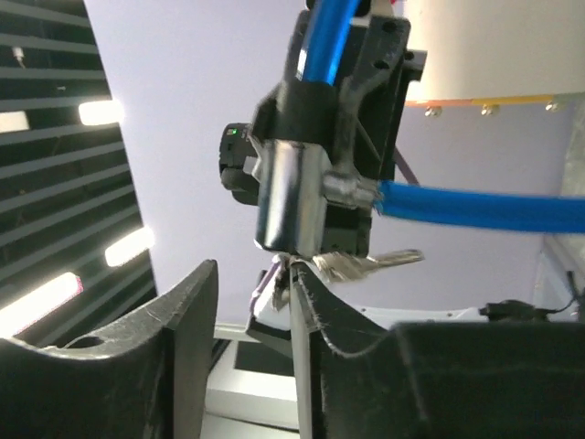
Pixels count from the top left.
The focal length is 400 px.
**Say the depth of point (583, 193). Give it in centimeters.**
59.7 centimeters

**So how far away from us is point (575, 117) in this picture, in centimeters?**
62.8 centimeters

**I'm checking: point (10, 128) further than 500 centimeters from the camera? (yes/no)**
no

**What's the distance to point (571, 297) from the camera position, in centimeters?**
60.1 centimeters

